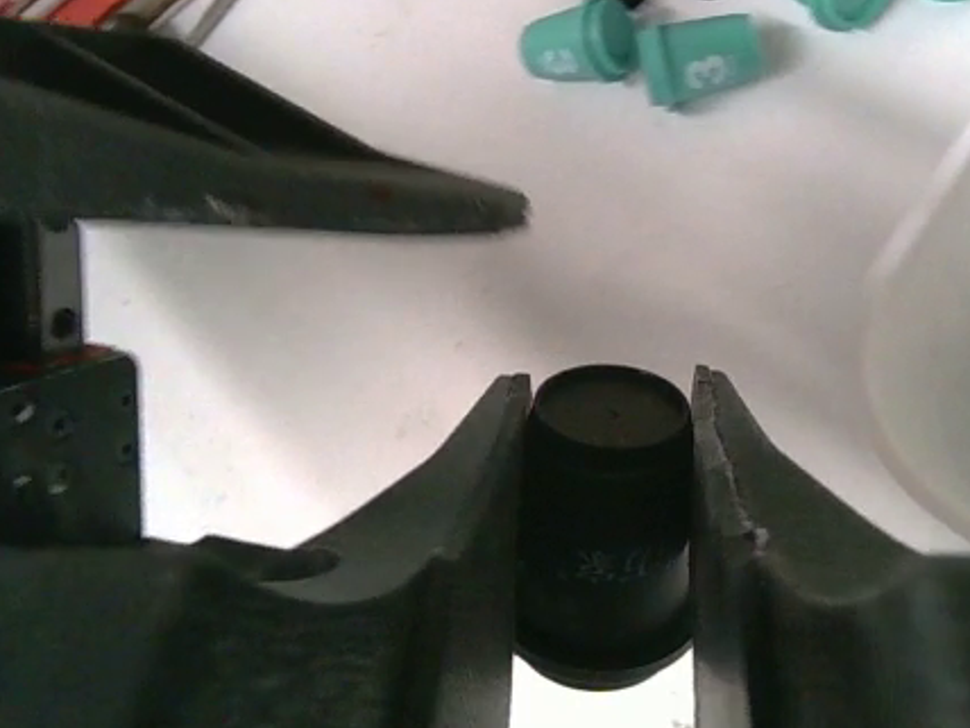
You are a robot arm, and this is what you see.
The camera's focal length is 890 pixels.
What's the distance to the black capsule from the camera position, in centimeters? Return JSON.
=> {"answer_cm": 10.2}
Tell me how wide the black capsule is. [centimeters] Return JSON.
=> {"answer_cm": 1.6}
